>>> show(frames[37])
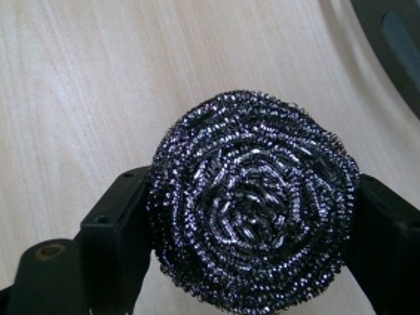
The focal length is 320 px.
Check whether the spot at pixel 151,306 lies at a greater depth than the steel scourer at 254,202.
Yes.

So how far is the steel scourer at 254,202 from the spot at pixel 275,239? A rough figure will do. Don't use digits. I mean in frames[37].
Nine millimetres.

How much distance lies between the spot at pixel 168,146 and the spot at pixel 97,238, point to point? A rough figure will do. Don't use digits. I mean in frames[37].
Twenty-five millimetres.

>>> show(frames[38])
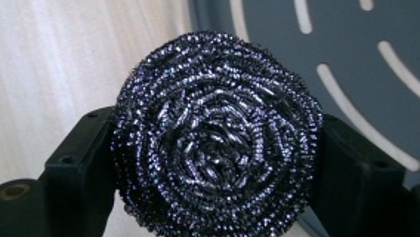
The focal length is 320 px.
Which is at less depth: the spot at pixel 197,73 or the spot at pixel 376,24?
The spot at pixel 197,73.

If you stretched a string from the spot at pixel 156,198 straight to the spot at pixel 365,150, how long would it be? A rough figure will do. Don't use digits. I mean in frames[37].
One hundred twenty-six millimetres.

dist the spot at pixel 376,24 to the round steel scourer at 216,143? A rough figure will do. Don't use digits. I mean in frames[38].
One hundred eighty-nine millimetres.

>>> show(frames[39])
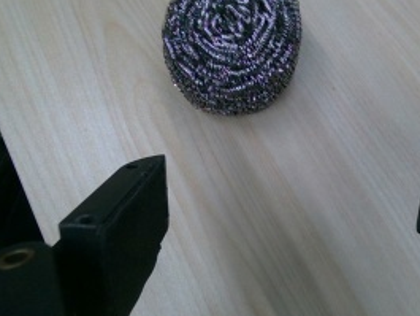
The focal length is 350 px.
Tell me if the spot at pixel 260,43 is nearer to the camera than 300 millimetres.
Yes.

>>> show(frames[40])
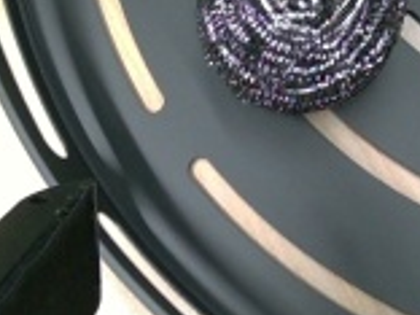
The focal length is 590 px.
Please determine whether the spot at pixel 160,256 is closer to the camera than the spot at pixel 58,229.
No.

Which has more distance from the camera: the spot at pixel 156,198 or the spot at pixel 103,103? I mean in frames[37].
The spot at pixel 103,103.

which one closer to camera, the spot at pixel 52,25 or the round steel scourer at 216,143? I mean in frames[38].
The round steel scourer at 216,143.

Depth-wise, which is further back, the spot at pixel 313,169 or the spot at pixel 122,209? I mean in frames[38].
The spot at pixel 122,209.

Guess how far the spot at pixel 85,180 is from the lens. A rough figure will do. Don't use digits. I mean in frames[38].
Sixty-three millimetres.

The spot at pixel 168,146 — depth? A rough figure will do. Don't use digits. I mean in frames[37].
Seventy-five millimetres.

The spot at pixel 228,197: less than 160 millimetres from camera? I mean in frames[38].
Yes.

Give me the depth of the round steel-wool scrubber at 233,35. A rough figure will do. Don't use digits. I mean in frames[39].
One hundred thirty-one millimetres.

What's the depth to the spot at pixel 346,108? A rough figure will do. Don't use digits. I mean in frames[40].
One hundred eighty-seven millimetres.

